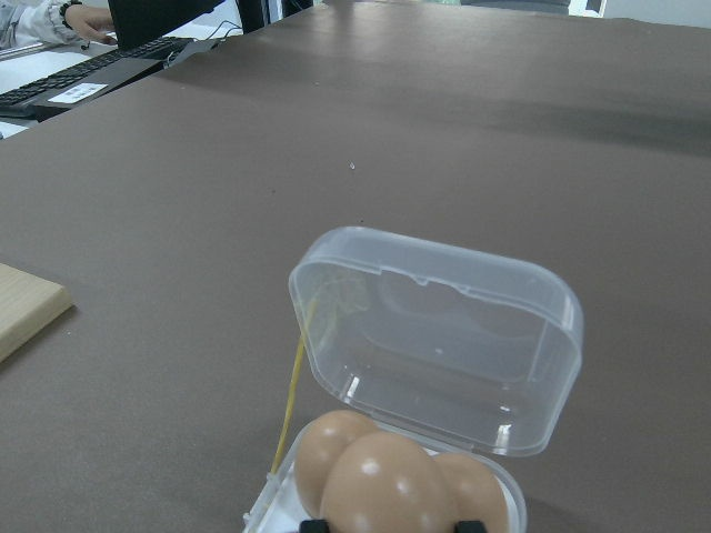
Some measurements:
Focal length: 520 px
The lid at (444, 333) is less than 40 cm from camera, true? Answer: yes
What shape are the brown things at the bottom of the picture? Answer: Rounded, like eggs
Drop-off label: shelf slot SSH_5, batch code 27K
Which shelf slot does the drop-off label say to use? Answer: The label says to use shelf slot SSH_5.
What depth would a depth sensor at the camera report for pixel (544, 108)? Answer: Looking through the camera, pixel (544, 108) is about 61.8 cm away.
From this vantage point, how far off is pixel (166, 368)? Answer: The depth of pixel (166, 368) is 31.3 cm.
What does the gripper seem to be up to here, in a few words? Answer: Handling brown objects at an open box
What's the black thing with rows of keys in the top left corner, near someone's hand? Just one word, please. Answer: Keyboard
